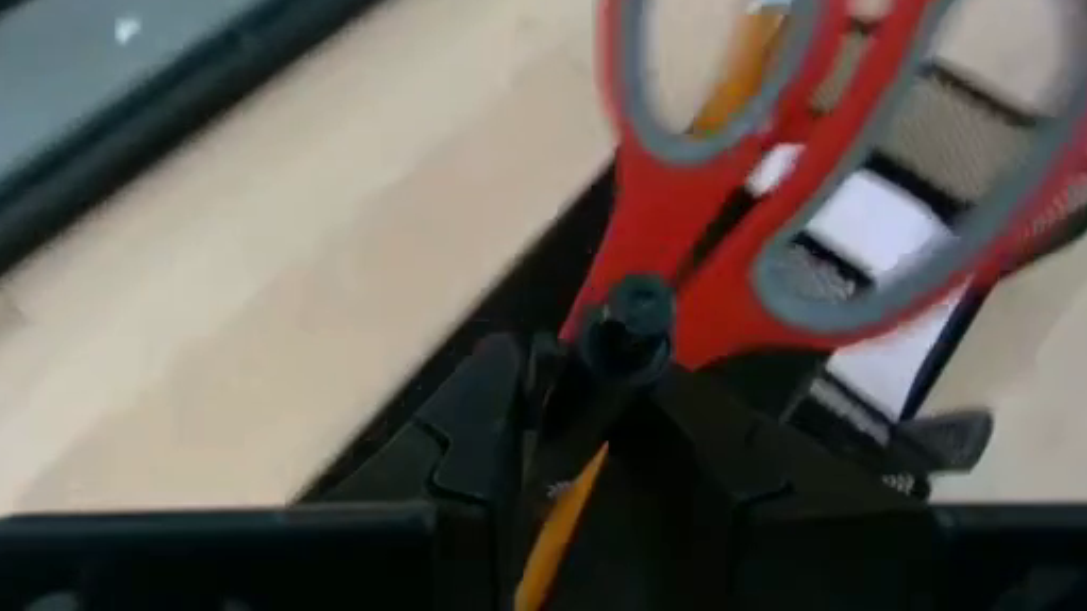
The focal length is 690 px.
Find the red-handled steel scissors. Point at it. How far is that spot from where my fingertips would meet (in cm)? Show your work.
Where the fingertips would meet: at (558, 355), depth ≈ 11.0 cm
Red-handled steel scissors: at (681, 173), depth ≈ 12.6 cm
Forward = object depth − fingertip depth = 12.6 − 11.0 = 1.6 cm
Right of the fingertips ≈ 2.4 cm
Down from the fingertips ≈ -3.0 cm
Straight-line distance = √(forward² + right² + down²) = √(1.6² + 2.4² + (-3.0)²) = 4.2 cm
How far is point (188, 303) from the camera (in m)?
0.227
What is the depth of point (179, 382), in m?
0.218
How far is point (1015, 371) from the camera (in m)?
0.219
